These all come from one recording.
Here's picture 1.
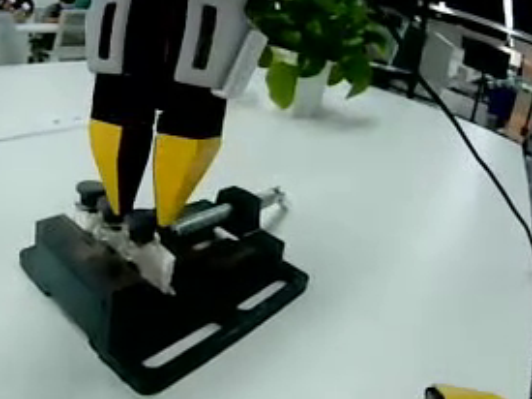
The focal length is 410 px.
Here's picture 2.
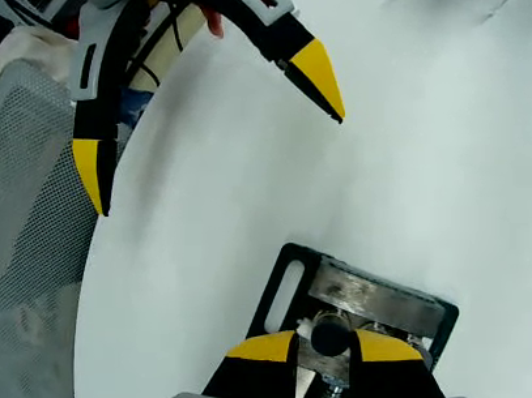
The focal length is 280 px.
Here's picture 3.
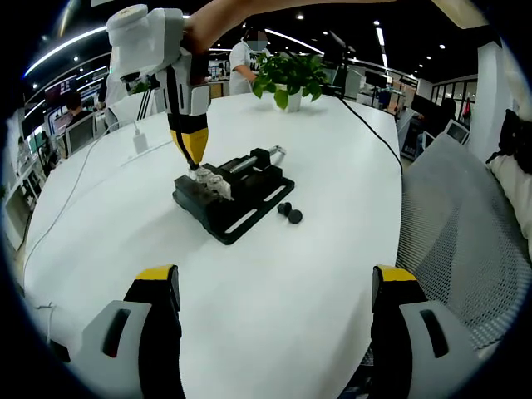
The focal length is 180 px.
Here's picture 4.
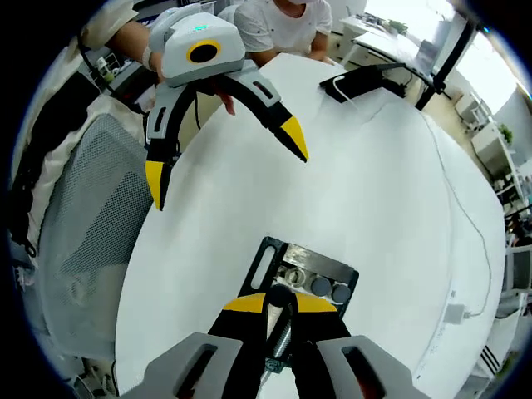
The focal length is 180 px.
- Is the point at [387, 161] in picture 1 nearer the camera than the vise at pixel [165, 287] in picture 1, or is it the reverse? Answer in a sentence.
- It's the vise at pixel [165, 287] in picture 1.
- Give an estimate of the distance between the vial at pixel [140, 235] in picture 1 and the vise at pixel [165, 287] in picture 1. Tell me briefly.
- Roughly 3.2 centimetres in a straight line.
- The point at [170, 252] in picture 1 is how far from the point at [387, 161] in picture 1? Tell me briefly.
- roughly 52.4 centimetres
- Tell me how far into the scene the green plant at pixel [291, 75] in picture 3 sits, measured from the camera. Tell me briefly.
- Looks like 59.7 centimetres.
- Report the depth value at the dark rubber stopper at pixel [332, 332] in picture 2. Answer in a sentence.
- That's 11.3 centimetres.
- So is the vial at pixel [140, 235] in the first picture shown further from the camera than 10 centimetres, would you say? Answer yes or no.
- yes
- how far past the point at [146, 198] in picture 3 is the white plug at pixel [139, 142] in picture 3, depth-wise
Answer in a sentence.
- The white plug at pixel [139, 142] in picture 3 sits 11.3 centimetres further back.
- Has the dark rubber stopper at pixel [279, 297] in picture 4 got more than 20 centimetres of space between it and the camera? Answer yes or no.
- no
